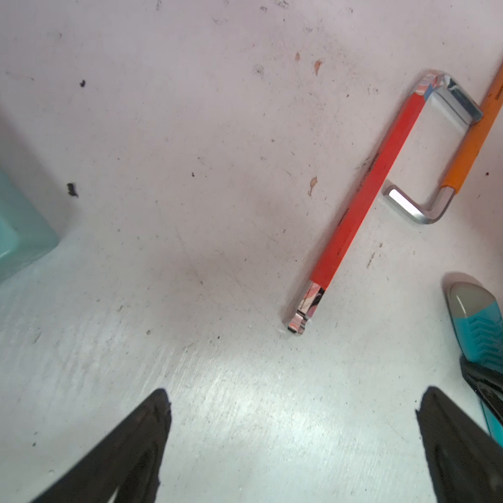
Cam-frame end effector up/down to face the orange hex key located at column 497, row 95 - Up
the orange hex key located at column 497, row 95 offset from the fingertips along pointing direction - 0.155m
lateral correction for the orange hex key located at column 497, row 95 - Right
fingertip distance (the red hex key located at column 366, row 192) - 0.115m
